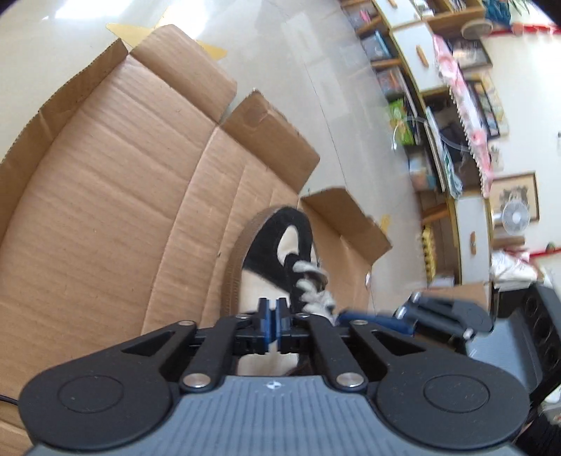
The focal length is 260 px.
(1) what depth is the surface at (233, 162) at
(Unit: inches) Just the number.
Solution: 10.5
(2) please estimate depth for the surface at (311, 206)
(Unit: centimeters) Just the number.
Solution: 36.7
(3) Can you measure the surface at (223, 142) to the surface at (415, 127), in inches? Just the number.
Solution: 50.2
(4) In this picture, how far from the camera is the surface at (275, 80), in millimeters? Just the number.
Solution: 359
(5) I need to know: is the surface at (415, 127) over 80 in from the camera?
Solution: No
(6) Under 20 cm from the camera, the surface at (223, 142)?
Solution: No
